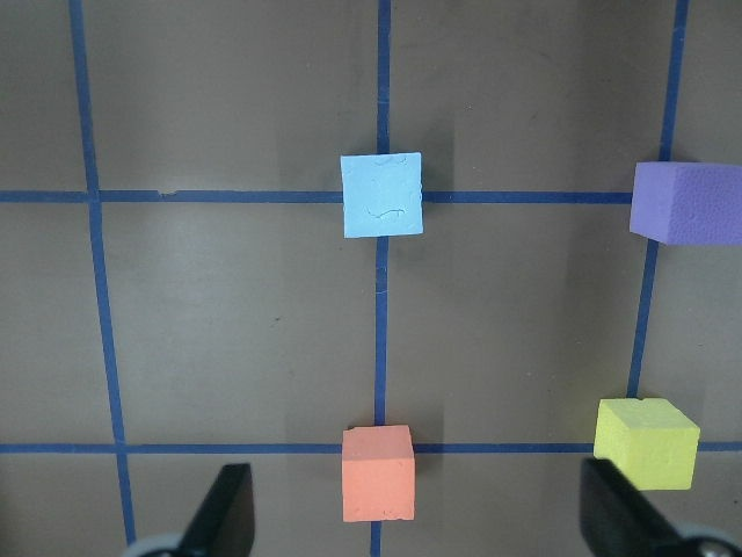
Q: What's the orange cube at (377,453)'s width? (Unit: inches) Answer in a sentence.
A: The breadth of the orange cube at (377,453) is about 2.4 inches.
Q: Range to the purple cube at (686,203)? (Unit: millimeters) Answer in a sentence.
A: Measured from the camera, the purple cube at (686,203) is 402 millimeters away.
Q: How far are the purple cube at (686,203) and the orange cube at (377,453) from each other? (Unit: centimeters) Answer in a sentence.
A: The segment joining the purple cube at (686,203) and the orange cube at (377,453) has a length of 31.6 centimeters.
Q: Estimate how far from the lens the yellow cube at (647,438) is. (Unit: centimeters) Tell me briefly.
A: The depth of the yellow cube at (647,438) is 45.3 centimeters.
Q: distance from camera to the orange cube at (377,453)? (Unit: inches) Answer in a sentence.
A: The orange cube at (377,453) is at a depth of 18.3 inches.
